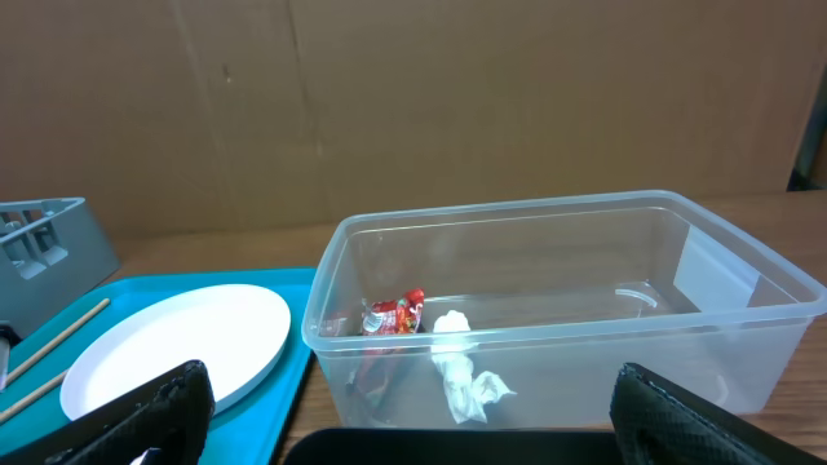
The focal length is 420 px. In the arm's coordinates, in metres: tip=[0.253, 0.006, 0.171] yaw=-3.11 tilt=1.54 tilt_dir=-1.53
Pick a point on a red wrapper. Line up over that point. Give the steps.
Red wrapper: at (394, 314)
Spot straight below the gripper: below the picture
Gap right in the picture ≈ -0.032 m
Gap up in the picture ≈ 0.249 m
Picture right, in the arm's axes = (cos(yaw), sin(yaw)) = (cos(-3.11), sin(-3.11)) = (-1.000, -0.032)
Picture up, in the arm's axes = (-sin(yaw), cos(yaw)) = (0.032, -1.000)
Move = gap right × picture right + gap up × picture up = -0.032 × (-1.000, -0.032) + 0.249 × (0.032, -1.000) = (0.040, -0.248) m
Goal = tip + move = (0.253, 0.006) + (0.040, -0.248) = (0.293, -0.242) m
Distance to move = √(0.040² + (-0.248)²) = 0.251 m
Lined up before moving (within 0.02 m)? 0.251 ≥ 0.02, so no
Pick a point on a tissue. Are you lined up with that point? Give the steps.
Tissue: at (459, 368)
Spot straight below the gripper: below the picture
Gap right in the picture ≈ 0.018 m
Gap up in the picture ≈ 0.129 m
Picture right, in the arm's axes = (cos(yaw), sin(yaw)) = (cos(-3.11), sin(-3.11)) = (-1.000, -0.032)
Picture up, in the arm's axes = (-sin(yaw), cos(yaw)) = (0.032, -1.000)
Move = gap right × picture right + gap up × picture up = 0.018 × (-1.000, -0.032) + 0.129 × (0.032, -1.000) = (-0.014, -0.130) m
Goal = tip + move = (0.253, 0.006) + (-0.014, -0.130) = (0.239, -0.124) m
Distance to move = √((-0.014)² + (-0.130)²) = 0.131 m
Lined up (within 0.02 m)? 0.131 ≥ 0.02, so no
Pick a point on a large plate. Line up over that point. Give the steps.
Large plate: at (182, 341)
Spot straight below the gripper: below the picture
Gap right in the picture ≈ -0.242 m
Gap up in the picture ≈ 0.246 m
Picture right, in the arm's axes = (cos(yaw), sin(yaw)) = (cos(-3.11), sin(-3.11)) = (-1.000, -0.032)
Picture up, in the arm's axes = (-sin(yaw), cos(yaw)) = (0.032, -1.000)
Move = gap right × picture right + gap up × picture up = -0.242 × (-1.000, -0.032) + 0.246 × (0.032, -1.000) = (0.250, -0.238) m
Goal = tip + move = (0.253, 0.006) + (0.250, -0.238) = (0.503, -0.232) m
Distance to move = √(0.250² + (-0.238)²) = 0.345 m
Lined up before moving (within 0.02 m)? 0.345 ≥ 0.02, so no
